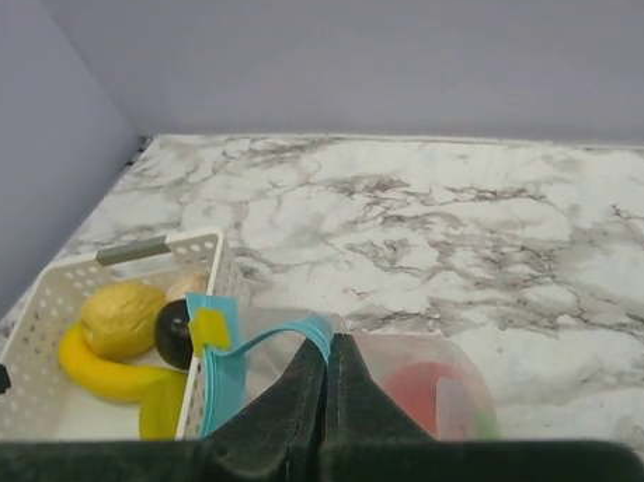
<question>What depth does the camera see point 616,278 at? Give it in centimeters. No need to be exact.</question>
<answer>44cm</answer>
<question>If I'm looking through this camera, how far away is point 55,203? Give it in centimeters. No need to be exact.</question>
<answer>79cm</answer>
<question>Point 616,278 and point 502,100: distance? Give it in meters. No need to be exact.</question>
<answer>0.23m</answer>
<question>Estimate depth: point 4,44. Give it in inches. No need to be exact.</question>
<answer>28in</answer>
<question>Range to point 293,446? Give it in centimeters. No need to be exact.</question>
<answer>8cm</answer>
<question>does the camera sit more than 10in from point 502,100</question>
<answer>yes</answer>
